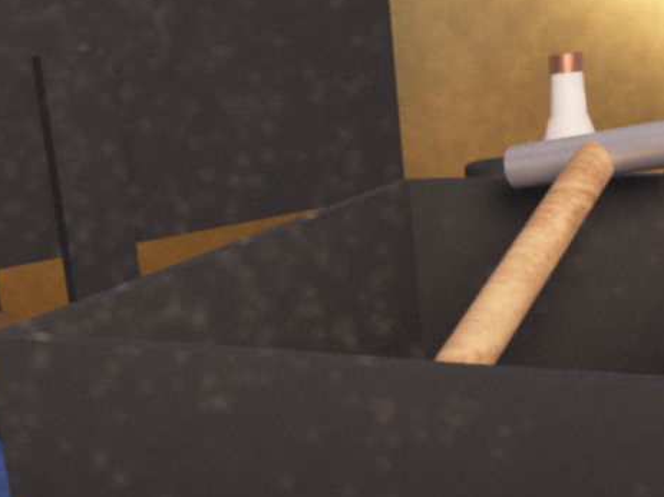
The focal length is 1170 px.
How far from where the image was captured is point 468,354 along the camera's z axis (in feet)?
1.777

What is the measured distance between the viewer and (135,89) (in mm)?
942

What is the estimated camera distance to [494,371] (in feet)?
1.248

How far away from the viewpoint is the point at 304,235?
2.293 feet

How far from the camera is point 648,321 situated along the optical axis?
2.470 feet

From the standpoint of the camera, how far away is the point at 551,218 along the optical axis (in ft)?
2.037

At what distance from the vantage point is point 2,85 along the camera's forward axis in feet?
2.918
